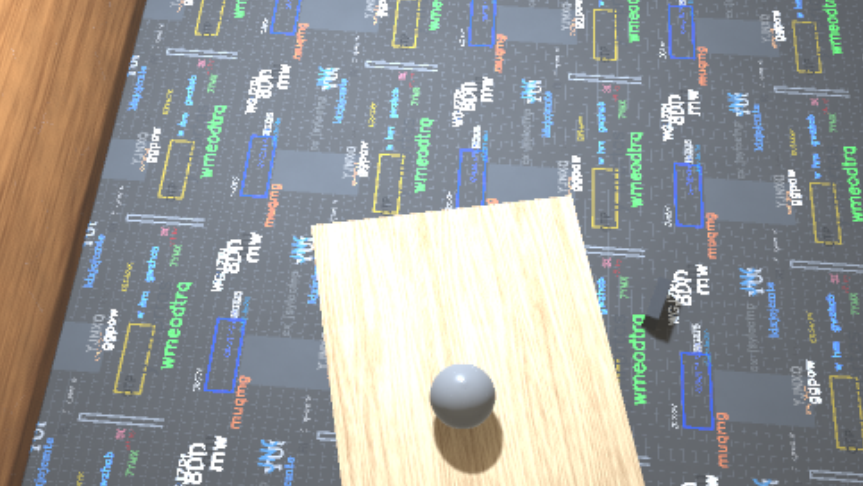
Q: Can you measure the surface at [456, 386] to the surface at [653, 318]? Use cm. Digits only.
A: 24
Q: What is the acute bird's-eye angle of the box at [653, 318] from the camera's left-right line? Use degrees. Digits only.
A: 68
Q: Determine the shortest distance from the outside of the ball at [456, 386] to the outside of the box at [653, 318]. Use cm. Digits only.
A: 19
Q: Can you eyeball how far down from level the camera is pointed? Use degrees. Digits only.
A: 57
